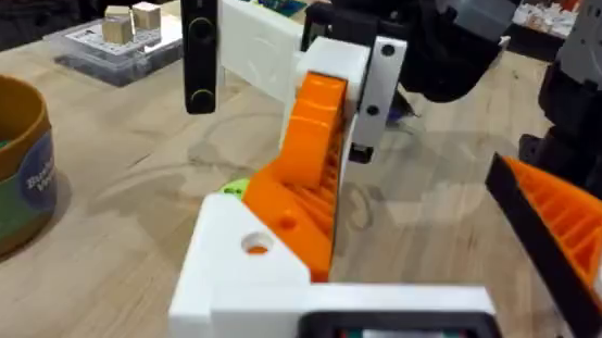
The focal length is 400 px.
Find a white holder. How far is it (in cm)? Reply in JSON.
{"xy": [239, 262], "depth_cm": 10.0}
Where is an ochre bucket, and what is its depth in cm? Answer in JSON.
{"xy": [2, 174], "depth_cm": 26.0}
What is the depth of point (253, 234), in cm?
11.0
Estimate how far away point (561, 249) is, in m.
0.12
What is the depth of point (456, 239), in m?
0.38
